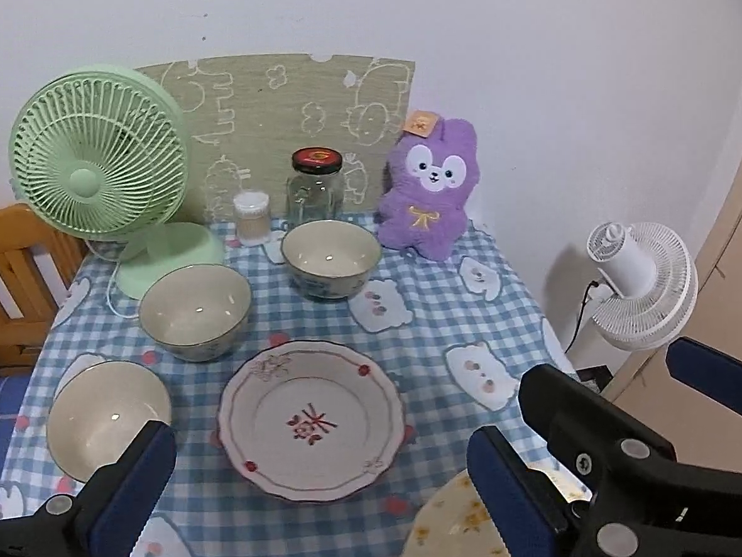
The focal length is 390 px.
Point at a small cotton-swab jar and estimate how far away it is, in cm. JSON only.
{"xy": [252, 218], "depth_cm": 54.6}
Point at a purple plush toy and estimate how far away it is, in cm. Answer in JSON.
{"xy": [431, 187], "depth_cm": 51.5}
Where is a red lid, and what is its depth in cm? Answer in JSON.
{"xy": [317, 159], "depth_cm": 49.6}
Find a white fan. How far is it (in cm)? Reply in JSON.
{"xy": [642, 287], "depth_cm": 56.7}
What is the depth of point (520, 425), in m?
0.377
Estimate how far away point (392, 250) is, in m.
0.585
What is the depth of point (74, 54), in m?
0.372
